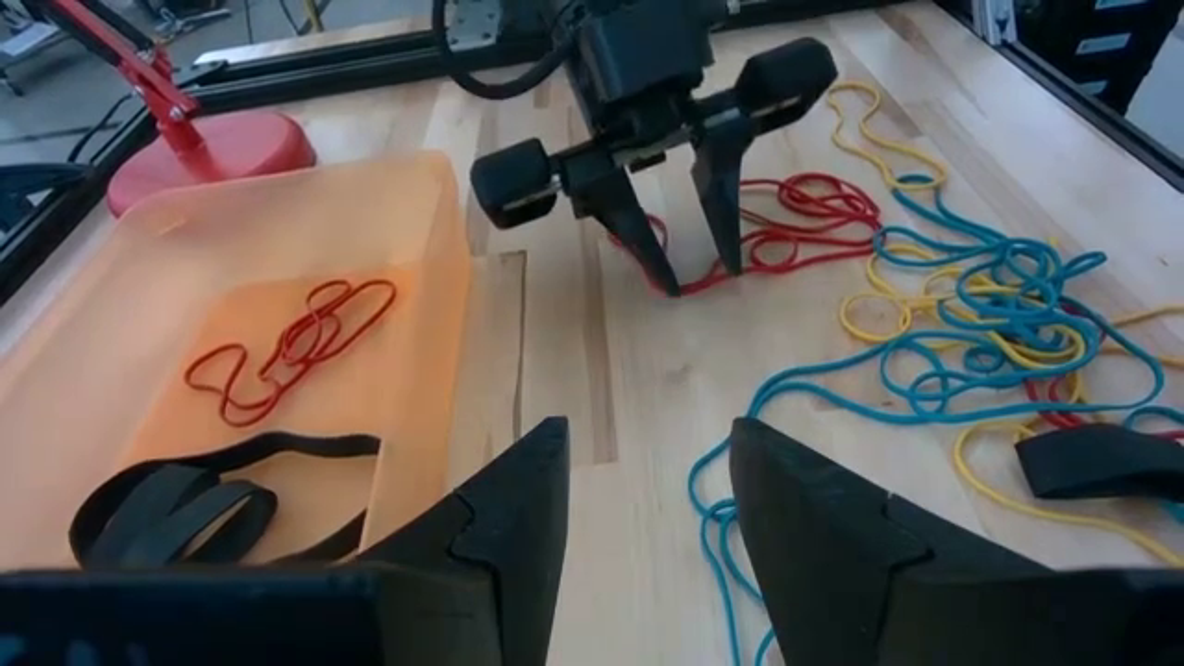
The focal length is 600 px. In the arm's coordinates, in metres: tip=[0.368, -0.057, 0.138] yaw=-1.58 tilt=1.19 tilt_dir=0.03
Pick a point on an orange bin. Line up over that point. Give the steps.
Orange bin: pixel (204, 271)
Going straight down, the gripper lands: below the picture
Gap right in the picture ≈ -0.263 m
Gap up in the picture ≈ 0.233 m
Picture right, in the arm's axes = (cos(yaw), sin(yaw)) = (cos(-1.58), sin(-1.58)) = (-0.009, -1.000)
Picture up, in the arm's axes = (-sin(yaw), cos(yaw)) = (1.000, -0.009)
Move = gap right × picture right + gap up × picture up = -0.263 × (-0.009, -1.000) + 0.233 × (1.000, -0.009) = (0.235, 0.261) m
Target = tip + move = (0.368, -0.057) + (0.235, 0.261) = (0.603, 0.204) m
Distance to move = √(0.235² + 0.261²) = 0.351 m
Lined up already (within 0.02 m)? 0.351 ≥ 0.02, so no
